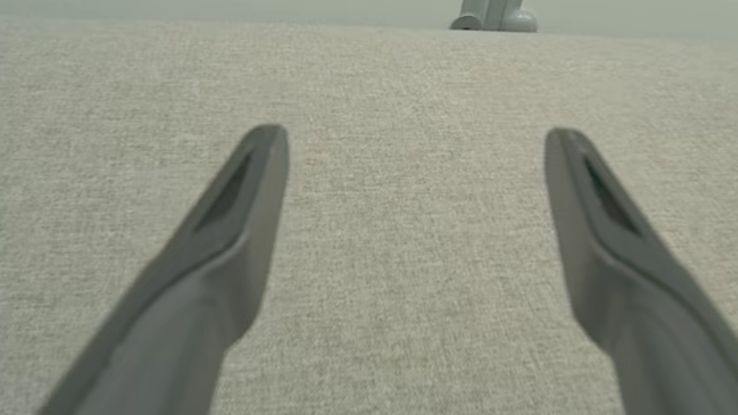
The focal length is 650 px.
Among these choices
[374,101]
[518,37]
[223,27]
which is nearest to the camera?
[374,101]

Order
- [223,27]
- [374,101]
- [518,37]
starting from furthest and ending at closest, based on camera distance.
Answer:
[518,37]
[223,27]
[374,101]

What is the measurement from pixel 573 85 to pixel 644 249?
0.276 metres

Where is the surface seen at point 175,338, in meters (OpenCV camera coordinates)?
(-0.021, 0.014, 0.073)

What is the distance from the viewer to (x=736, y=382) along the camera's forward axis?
0.067 metres

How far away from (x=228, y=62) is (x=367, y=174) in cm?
10.8

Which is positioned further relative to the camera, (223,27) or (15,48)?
(223,27)

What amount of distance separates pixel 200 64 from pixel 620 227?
267 millimetres

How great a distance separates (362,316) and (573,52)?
0.811ft

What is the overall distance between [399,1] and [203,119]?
0.439 meters

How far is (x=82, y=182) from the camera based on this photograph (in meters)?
0.237

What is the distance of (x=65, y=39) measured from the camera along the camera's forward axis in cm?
32.3

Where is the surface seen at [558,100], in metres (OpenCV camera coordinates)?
(0.097, -0.055, 0.322)

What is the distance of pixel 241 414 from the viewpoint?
7.15 inches

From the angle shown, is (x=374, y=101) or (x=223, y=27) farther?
(x=223, y=27)

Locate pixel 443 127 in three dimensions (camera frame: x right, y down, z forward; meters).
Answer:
(0.034, -0.036, 0.289)

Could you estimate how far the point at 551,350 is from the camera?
206 millimetres

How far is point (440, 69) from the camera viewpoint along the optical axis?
1.104ft

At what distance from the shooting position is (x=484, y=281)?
0.732ft

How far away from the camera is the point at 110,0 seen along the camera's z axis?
617 millimetres

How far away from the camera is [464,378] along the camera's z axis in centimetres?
19.6

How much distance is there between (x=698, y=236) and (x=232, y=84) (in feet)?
0.691
